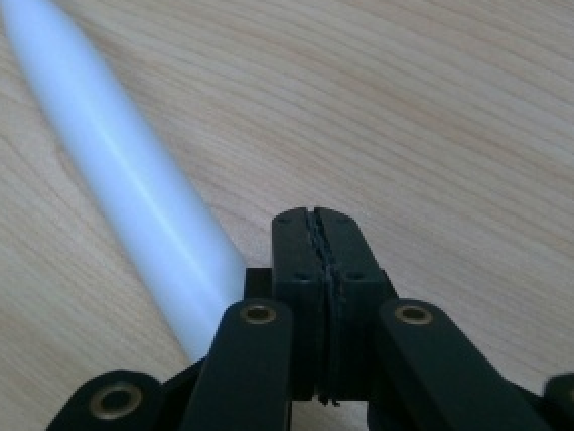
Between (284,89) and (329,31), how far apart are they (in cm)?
3.1

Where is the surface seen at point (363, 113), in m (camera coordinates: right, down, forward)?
(0.026, -0.035, 0.150)

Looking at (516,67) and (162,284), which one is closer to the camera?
(162,284)

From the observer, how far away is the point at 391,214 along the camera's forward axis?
0.450 ft

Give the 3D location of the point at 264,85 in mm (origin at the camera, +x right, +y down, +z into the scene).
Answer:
(-8, -46, 153)

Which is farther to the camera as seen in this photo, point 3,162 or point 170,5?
point 170,5

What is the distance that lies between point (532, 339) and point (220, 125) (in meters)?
0.114

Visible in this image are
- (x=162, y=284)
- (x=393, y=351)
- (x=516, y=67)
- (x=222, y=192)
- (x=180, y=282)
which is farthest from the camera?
(x=516, y=67)

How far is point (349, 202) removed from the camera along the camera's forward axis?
0.138 m

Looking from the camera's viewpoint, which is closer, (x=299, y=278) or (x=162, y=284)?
(x=299, y=278)

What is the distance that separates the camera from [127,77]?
15.3 centimetres

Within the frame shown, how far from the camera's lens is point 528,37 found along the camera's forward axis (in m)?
0.165

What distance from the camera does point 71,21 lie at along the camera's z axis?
0.152 metres

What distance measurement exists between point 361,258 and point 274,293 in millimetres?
18

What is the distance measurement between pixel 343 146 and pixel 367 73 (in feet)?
0.103

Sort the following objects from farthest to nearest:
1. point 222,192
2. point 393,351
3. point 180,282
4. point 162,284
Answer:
point 222,192 > point 162,284 > point 180,282 > point 393,351

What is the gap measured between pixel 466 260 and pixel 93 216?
0.375 feet

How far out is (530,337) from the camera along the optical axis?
12.5cm

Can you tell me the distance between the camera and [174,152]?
143 millimetres

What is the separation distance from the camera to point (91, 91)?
0.442 ft

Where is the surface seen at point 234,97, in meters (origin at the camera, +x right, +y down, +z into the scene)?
(-0.018, -0.041, 0.151)

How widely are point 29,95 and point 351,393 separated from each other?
14.4 centimetres

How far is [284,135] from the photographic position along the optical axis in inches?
5.75
